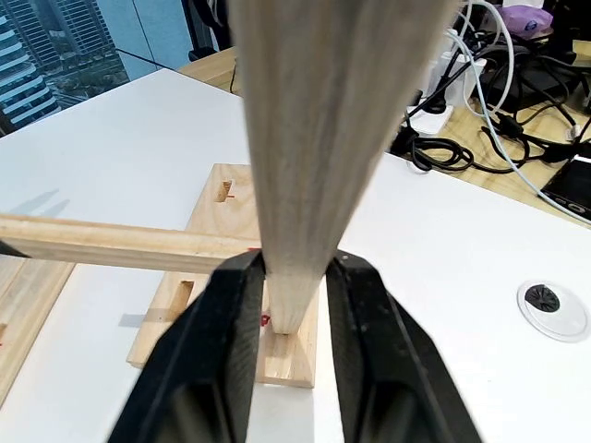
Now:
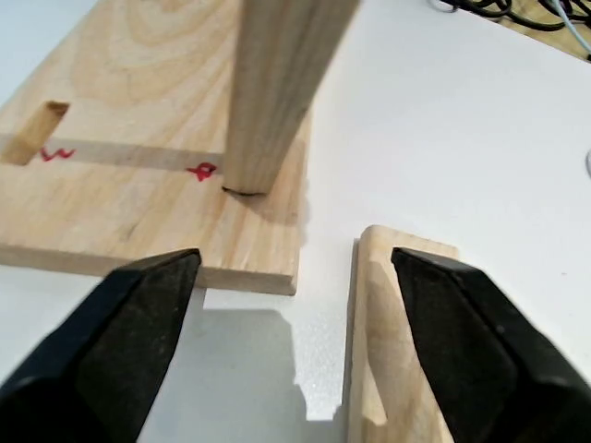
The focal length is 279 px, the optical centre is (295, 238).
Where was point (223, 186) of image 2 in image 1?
[274, 331]
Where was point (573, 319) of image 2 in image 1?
[490, 412]
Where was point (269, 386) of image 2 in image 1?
out of view
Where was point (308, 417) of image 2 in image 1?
out of view
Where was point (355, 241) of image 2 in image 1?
hidden
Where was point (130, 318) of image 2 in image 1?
on the gripper
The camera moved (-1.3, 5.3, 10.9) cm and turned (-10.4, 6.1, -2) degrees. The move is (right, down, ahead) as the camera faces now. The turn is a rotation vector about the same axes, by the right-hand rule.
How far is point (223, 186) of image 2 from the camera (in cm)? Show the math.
In image 1: (274, 331)
Lens distortion: small
Without the rotation = (274, 331) rotated by (10.4, -6.1, 2) degrees = (243, 277)
Shift in y = 277 - 186 = 91 px
Pixels from centre = 277 - 238 = 39 px
Depth = (focal length * move down - pixels from centre * move ahead) / shift = (279 * 5.3 - 39 * 10.9) / 91 = (1478.7 - 425.1) / 91 = 1053.6 / 91 = 11.6 cm
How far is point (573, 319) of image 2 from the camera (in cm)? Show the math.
In image 1: (490, 412)
Lens distortion: small
Without the rotation = (490, 412) rotated by (10.4, -6.1, 2) degrees = (430, 345)
Shift in x = 430 - 573 = -143 px
Pixels from centre = 430 - 295 = 135 px
Depth = (focal length * move right - pixels from centre * move ahead) / shift = (279 * (-1.3) - 135 * 10.9) / (-143) = (-362.7 - 1471.5) / (-143) = -1834.2 / (-143) = 12.8 cm
